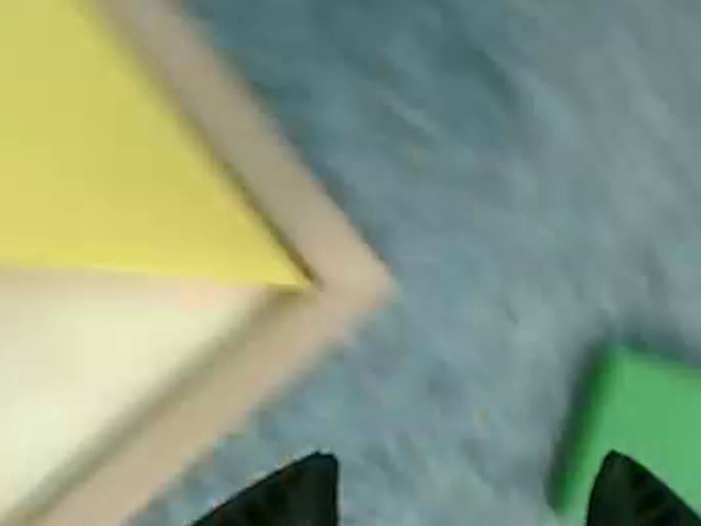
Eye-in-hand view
What's the range from the camera to the surface at (68, 256)? -> I'd say 15.0 cm.
The green square at (655, 429) — depth? -> Maybe 17.6 cm.
What's the depth to the surface at (322, 425)? -> It's roughly 17.1 cm from the lens.
Quick one: depth of the surface at (427, 242)? -> The surface at (427, 242) sits about 17.3 cm away.
Between the surface at (322, 425) and the green square at (655, 429), how far is it? -> approx 6.6 cm
Depth estimate for the surface at (541, 9), please. -> The surface at (541, 9) sits about 17.4 cm away.
Depth to the surface at (582, 143), please. -> Estimated at 17.8 cm.
How far is the surface at (427, 242) away from the surface at (470, 295)? -> Around 1.4 cm.
